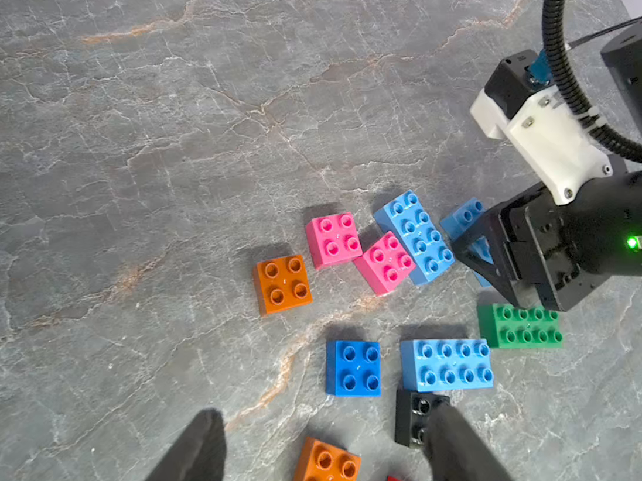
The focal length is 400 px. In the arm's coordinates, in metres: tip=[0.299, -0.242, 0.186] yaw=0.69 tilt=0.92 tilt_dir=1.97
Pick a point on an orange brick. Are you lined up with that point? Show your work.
Orange brick: pixel (325, 478)
Spot straight below the gripper: (222, 402)
Offset right in the image: about 0.061 m
Offset up in the image: about -0.037 m
Image right, in the arm's axes = (cos(yaw), sin(yaw)) = (cos(0.69), sin(0.69)) = (0.771, 0.637)
Image up, in the arm's axes = (-sin(yaw), cos(yaw)) = (-0.637, 0.771)
Move = offset right * image right + offset up * image up = 0.061 * (0.771, 0.637) + (-0.037) * (-0.637, 0.771) = (0.071, 0.010) m
New position = tip + move = (0.299, -0.242) + (0.071, 0.010) = (0.370, -0.232) m
Distance to move = sqrt(0.071^2 + 0.010^2) = 0.072 m
Lined up (within 0.02 m)? 0.072 >= 0.02, so no
